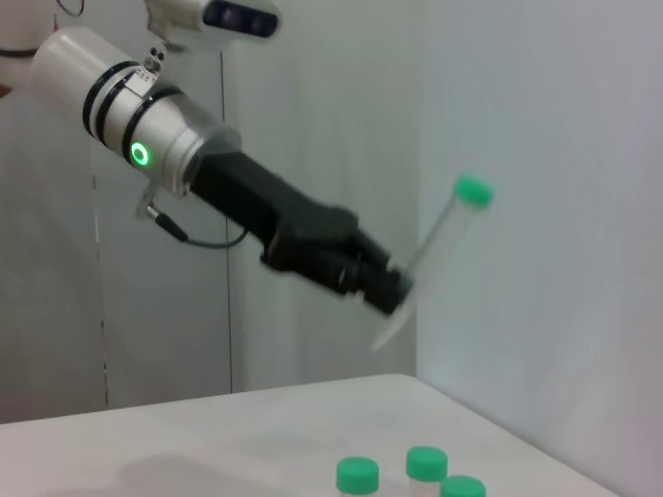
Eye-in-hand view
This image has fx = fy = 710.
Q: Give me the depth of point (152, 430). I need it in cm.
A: ~77.4 cm
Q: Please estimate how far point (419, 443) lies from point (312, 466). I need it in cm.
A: ~12.5 cm
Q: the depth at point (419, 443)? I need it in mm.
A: ~745 mm
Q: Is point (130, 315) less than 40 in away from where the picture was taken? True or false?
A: false
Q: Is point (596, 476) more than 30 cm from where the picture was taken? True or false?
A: true
